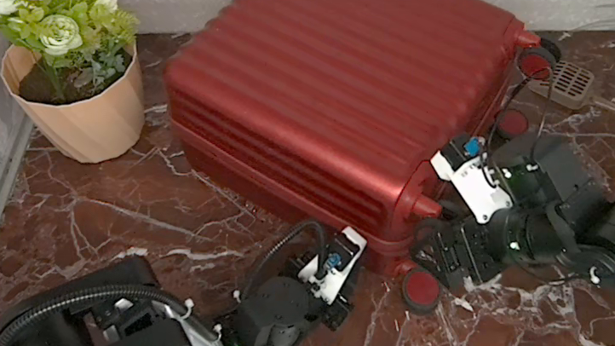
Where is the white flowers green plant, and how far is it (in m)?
(82, 35), 0.872 m
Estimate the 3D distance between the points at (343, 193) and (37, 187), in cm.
55.0
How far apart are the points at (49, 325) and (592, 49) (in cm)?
107.7
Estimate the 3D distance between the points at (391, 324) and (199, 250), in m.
0.30
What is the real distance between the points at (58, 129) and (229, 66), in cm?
30.0
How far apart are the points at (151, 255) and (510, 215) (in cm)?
55.5
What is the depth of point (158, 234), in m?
0.97
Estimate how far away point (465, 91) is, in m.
0.84
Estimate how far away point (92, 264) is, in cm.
93.6
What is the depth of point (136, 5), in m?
1.22
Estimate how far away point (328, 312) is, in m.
0.77
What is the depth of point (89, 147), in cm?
98.7
